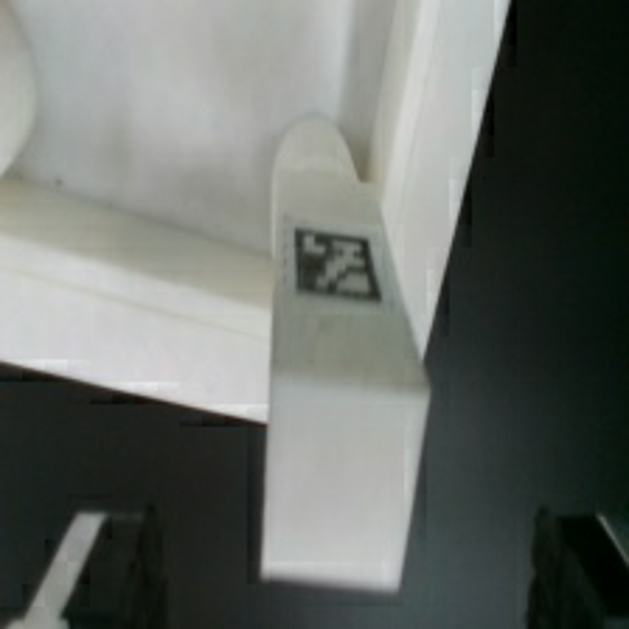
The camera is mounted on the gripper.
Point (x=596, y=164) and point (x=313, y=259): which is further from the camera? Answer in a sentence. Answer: Of point (x=596, y=164) and point (x=313, y=259), the one farther from the camera is point (x=596, y=164).
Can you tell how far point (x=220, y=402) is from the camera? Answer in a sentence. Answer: The camera is separated from point (x=220, y=402) by 16.6 cm.
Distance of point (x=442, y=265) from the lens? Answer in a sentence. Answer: The camera sees point (x=442, y=265) at a depth of 16.1 cm.
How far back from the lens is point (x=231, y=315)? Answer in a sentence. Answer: The distance between the lens and point (x=231, y=315) is 15.7 cm.
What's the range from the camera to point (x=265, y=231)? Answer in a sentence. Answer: Relative to the camera, point (x=265, y=231) sits at a depth of 17.7 cm.
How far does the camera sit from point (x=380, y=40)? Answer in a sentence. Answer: The photo places point (x=380, y=40) at a depth of 16.0 cm.
